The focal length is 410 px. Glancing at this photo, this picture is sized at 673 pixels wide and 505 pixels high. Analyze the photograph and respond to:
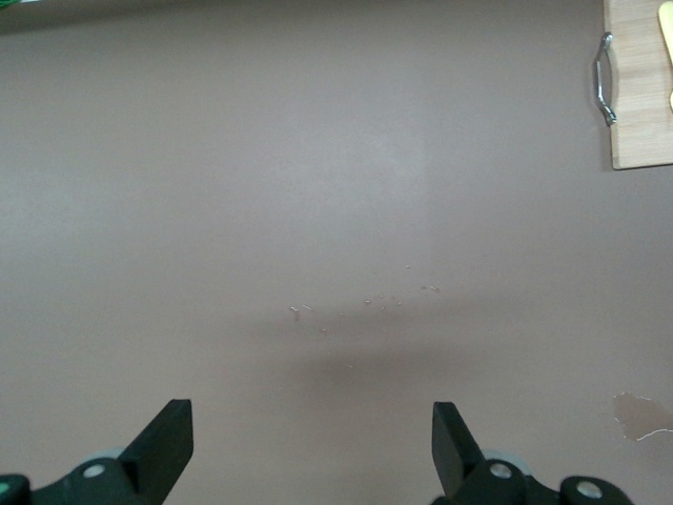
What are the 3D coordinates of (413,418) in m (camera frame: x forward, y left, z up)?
(0.596, -0.109, -0.236)

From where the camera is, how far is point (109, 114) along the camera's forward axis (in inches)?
23.14

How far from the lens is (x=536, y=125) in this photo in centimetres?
54.9

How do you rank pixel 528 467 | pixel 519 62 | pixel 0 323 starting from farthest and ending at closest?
pixel 0 323, pixel 528 467, pixel 519 62

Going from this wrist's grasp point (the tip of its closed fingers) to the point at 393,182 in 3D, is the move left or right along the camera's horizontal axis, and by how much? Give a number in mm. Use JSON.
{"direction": "right", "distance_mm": 86}

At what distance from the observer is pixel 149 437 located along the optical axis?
12.2 cm

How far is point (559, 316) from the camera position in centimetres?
56.9

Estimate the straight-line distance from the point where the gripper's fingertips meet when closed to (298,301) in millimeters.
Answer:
431

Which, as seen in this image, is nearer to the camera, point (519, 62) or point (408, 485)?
point (519, 62)

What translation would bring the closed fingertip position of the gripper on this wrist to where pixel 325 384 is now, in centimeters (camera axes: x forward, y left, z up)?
(43.6, 1.1, -12.6)

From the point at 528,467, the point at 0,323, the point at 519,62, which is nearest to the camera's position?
the point at 519,62

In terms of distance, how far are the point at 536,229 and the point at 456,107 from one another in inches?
7.91

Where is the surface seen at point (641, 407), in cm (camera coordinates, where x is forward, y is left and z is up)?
(57.2, -42.8, -21.3)

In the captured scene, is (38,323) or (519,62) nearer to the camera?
(519,62)

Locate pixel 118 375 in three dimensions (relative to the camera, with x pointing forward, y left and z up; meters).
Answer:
(0.621, 0.340, -0.181)

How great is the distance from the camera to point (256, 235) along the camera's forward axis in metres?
0.588

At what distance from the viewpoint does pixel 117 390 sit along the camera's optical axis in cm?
62.3

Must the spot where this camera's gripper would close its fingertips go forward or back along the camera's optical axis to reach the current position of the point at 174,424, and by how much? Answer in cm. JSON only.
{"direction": "back", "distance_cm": 2.9}

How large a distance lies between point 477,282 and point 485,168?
15.8 cm

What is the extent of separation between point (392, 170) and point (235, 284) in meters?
0.279

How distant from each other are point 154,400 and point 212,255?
9.64 inches

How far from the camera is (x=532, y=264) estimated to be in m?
0.566

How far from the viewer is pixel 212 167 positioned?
58.4 centimetres

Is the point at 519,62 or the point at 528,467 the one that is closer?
the point at 519,62

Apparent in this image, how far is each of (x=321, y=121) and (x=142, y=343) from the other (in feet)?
1.389

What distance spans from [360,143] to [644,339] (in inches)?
18.95

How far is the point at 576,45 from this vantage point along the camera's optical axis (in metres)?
0.538
